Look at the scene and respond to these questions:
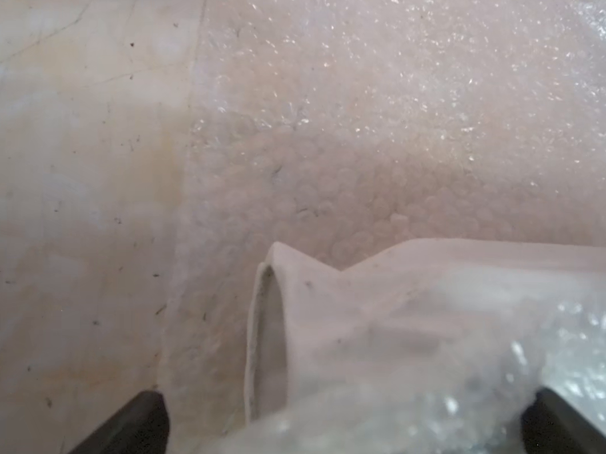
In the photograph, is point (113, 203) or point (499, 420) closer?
point (499, 420)

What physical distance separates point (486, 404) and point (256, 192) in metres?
0.105

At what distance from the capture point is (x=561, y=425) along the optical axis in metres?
0.078

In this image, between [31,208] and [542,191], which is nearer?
[31,208]

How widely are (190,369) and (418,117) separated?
14.4 centimetres

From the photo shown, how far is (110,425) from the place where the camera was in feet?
0.286

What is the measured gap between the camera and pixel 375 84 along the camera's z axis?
0.182 m

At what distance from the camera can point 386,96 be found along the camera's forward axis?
0.183 m

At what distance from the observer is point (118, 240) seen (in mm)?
140

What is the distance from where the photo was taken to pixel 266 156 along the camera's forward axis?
0.522 feet

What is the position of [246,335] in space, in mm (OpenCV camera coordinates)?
(-20, 37, 148)

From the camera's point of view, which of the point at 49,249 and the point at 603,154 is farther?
the point at 603,154

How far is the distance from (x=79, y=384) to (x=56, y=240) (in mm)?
43

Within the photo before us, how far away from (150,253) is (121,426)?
0.065 m

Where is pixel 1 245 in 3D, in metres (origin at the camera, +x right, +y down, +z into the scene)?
(-0.093, 0.005, 0.131)

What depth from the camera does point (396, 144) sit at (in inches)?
7.10

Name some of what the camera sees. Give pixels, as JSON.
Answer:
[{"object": "vase", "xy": [322, 316]}]

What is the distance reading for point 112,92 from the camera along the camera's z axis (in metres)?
0.146
